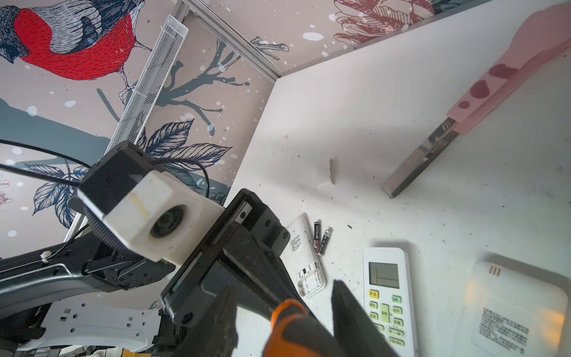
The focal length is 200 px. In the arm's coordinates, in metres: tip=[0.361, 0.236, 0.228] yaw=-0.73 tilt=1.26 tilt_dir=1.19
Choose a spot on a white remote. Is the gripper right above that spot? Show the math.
White remote: at (389, 309)
Spot straight below the gripper: (428, 312)
Gap right in the picture ~ -0.034 m
Gap up in the picture ~ 0.004 m
Picture right, in the arm's axes = (cos(yaw), sin(yaw)) = (cos(-0.73), sin(-0.73)) = (0.745, -0.667)
Picture up, in the arm's axes = (-sin(yaw), cos(yaw)) = (0.667, 0.745)
Move = gap right * picture right + gap up * picture up = -0.034 * (0.745, -0.667) + 0.004 * (0.667, 0.745) = (-0.023, 0.026) m
Target = tip + move = (0.361, 0.236) + (-0.023, 0.026) = (0.338, 0.262) m
Distance to move = sqrt((-0.023)**2 + 0.026**2) = 0.035 m
Lined up (within 0.02 m)? 0.035 >= 0.02, so no
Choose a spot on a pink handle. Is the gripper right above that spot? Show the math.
Pink handle: at (522, 60)
Spot straight below the gripper: (428, 312)
Gap right in the picture ~ 0.175 m
Gap up in the picture ~ 0.191 m
Picture right, in the arm's axes = (cos(yaw), sin(yaw)) = (cos(-0.73), sin(-0.73)) = (0.745, -0.667)
Picture up, in the arm's axes = (-sin(yaw), cos(yaw)) = (0.667, 0.745)
Move = gap right * picture right + gap up * picture up = 0.175 * (0.745, -0.667) + 0.191 * (0.667, 0.745) = (0.258, 0.026) m
Target = tip + move = (0.361, 0.236) + (0.258, 0.026) = (0.619, 0.262) m
Distance to move = sqrt(0.258**2 + 0.026**2) = 0.259 m
Lined up (within 0.02 m)? 0.259 >= 0.02, so no
